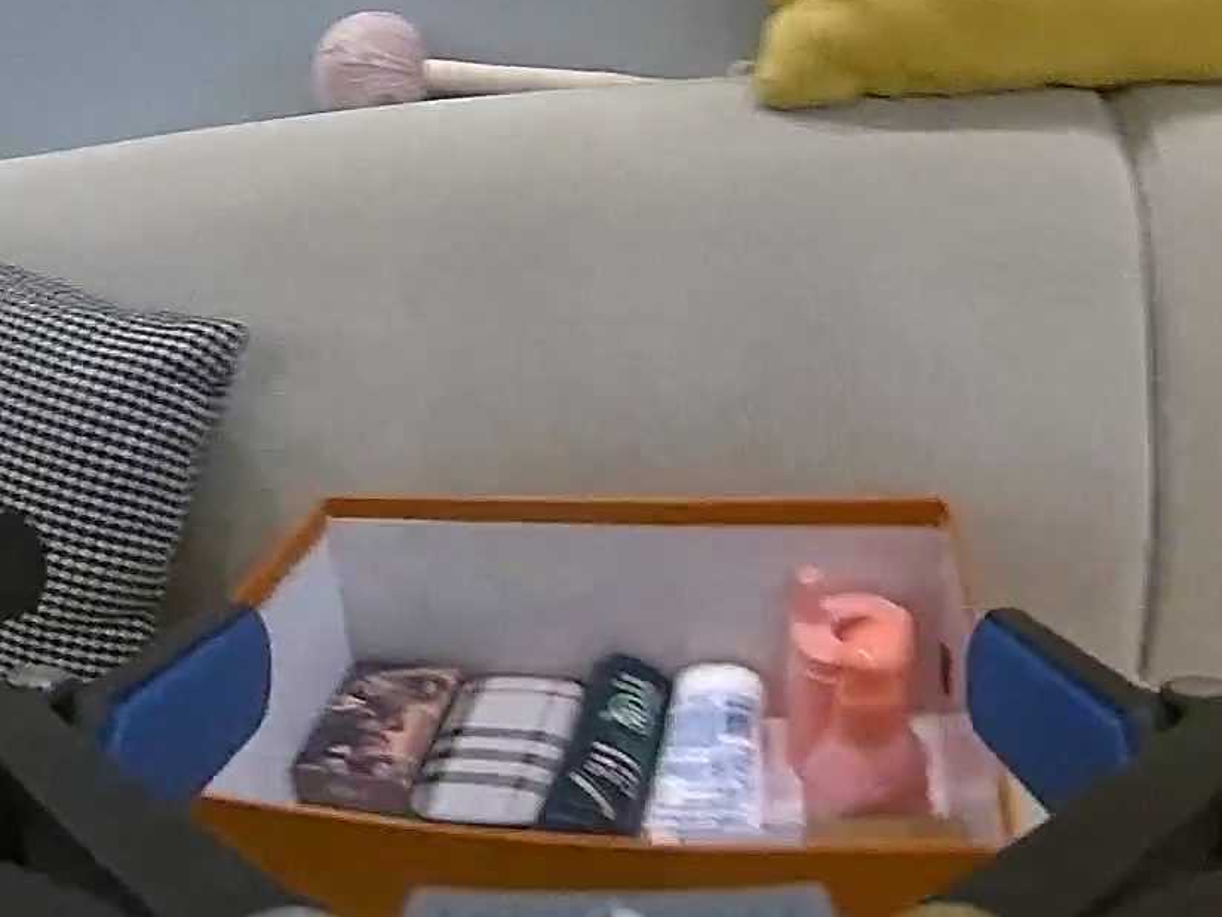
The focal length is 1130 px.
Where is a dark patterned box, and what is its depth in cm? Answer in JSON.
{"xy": [375, 732], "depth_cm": 48.2}
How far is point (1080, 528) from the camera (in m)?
0.522
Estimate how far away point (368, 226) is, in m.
0.574
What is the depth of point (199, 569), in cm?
58.2
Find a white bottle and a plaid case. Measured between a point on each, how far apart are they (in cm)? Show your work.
White bottle: pixel (712, 748), depth ~ 46.1 cm
Plaid case: pixel (500, 748), depth ~ 47.3 cm
Difference across the image ~ 9.3 cm
Depth difference = 47.3 - 46.1 = 1.2 cm
Straight-line distance = sqrt(difference across the image**2 + depth difference**2) = sqrt(9.3**2 + 1.2**2) = 9.4 cm
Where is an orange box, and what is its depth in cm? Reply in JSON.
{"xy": [580, 856], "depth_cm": 28.6}
